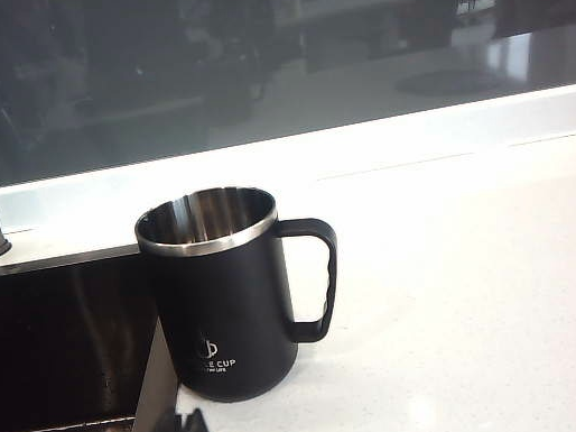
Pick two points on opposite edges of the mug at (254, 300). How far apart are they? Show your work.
Real span ~ 12.7 cm
Edges: (222, 188), (278, 382)
Span in pixels = sqrt((278 - 222)**2 + (382 - 188)**2) = 202 px
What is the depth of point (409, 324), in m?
0.349
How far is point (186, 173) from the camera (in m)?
0.619
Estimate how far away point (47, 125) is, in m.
0.613
